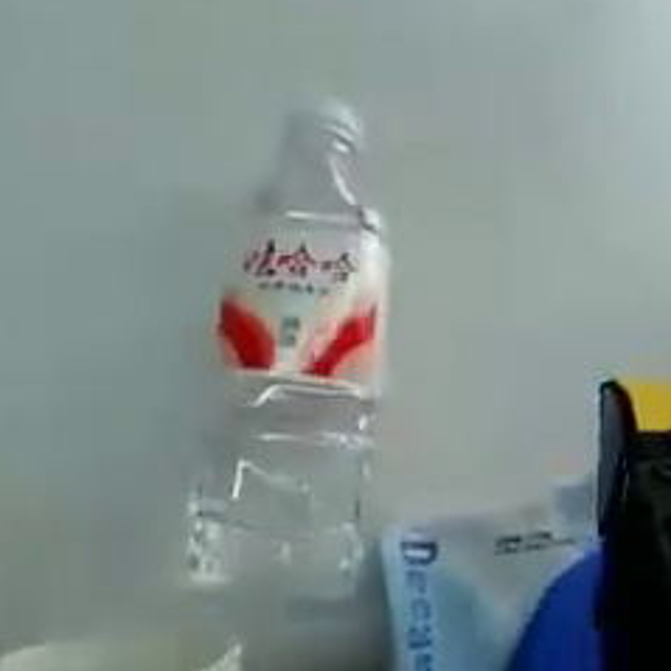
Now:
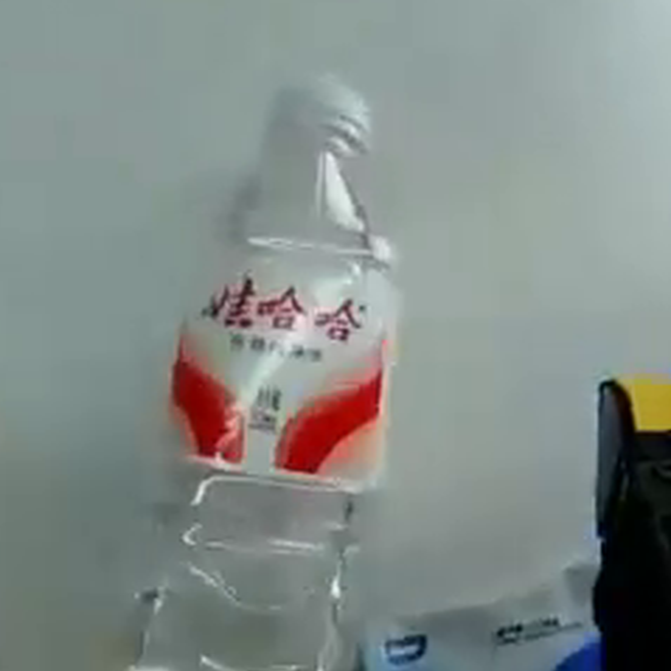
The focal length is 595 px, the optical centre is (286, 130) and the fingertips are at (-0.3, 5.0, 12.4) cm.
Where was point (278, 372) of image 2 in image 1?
[296, 306]
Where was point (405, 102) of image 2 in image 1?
[399, 122]
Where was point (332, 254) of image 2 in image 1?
[333, 221]
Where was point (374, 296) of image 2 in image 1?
[367, 251]
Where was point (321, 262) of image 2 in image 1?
[324, 227]
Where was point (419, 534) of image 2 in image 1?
[426, 462]
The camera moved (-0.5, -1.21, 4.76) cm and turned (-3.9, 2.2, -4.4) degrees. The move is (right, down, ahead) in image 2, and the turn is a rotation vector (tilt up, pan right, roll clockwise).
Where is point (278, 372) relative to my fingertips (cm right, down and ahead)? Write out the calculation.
In image 1: (296, 306)
Lens distortion: large, but it mostly cancels out here
Corrected for the turn = (296, 306) rotated by (3.9, -2.2, 4.4) degrees = (261, 262)
Shift in y = 262 - 372 = -110 px
Pixels from centre = 262 - 130 = 132 px
Depth = (focal length * move down - pixels from centre * move ahead) / shift = (595 * (-1.21) - 132 * 4.76) / (-110) = (-719.95 - 628.32) / (-110) = -1348.27 / (-110) = 12.3 cm
Right of the camera ≈ -0.2 cm
Down from the camera ≈ 5.3 cm
Offset = (right, down, depth) - fingertips = (-0.2, 5.3, 12.3) - (-0.3, 5.0, 12.4) = (0.1, 0.3, -0.1) cm
Would the fingertips close on that exact spot? yes
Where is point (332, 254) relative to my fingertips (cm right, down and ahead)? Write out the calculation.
In image 1: (333, 221)
Lens distortion: small
Corrected for the turn = (333, 221) rotated by (3.9, -2.2, 4.4) degrees = (304, 182)
Shift in y = 182 - 254 = -72 px
Pixels from centre = 182 - 130 = 52 px
Depth = (focal length * move down - pixels from centre * move ahead) / shift = (595 * (-1.21) - 52 * 4.76) / (-72) = (-719.95 - 247.52) / (-72) = -967.47 / (-72) = 13.4 cm
Right of the camera = (x - centre x) * depth / focal length = (332 - 286) * 13.4 / 595 = 1.0 cm
Down from the camera = (y - centre y) * depth / focal length = (254 - 130) * 13.4 / 595 = 2.8 cm
Offset = (right, down, depth) - fingertips = (1.0, 2.8, 13.4) - (-0.3, 5.0, 12.4) = (1.3, -2.2, 1.0) cm
Would the fingertips close on that exact spot? no
